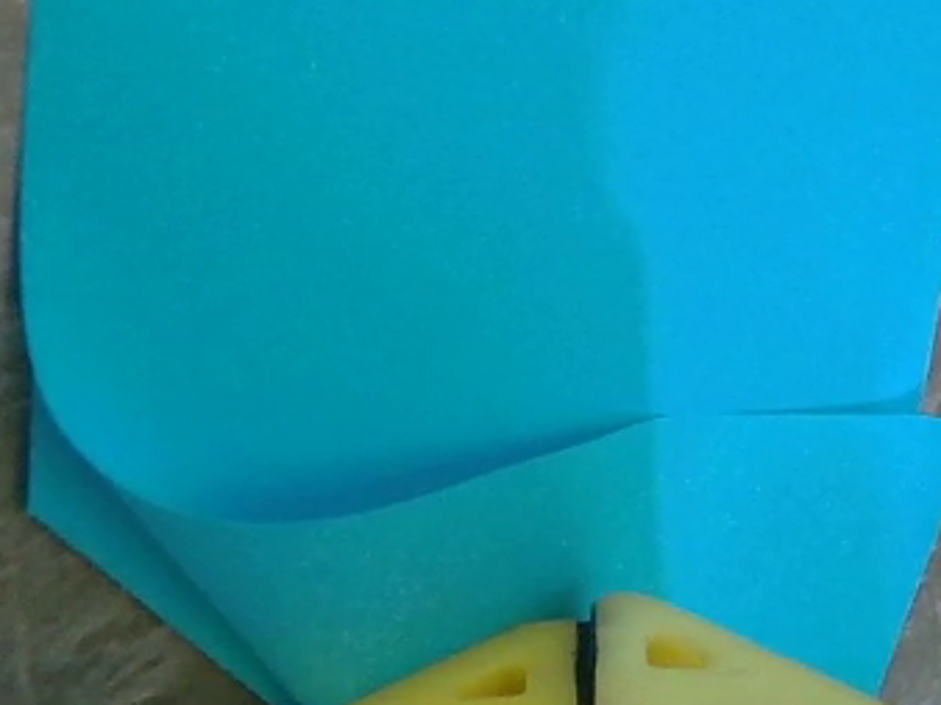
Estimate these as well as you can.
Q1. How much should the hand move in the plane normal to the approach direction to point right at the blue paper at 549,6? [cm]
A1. 0.4 cm to the left / 5.3 cm up.

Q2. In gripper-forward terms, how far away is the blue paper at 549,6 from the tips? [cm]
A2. 1.4 cm.

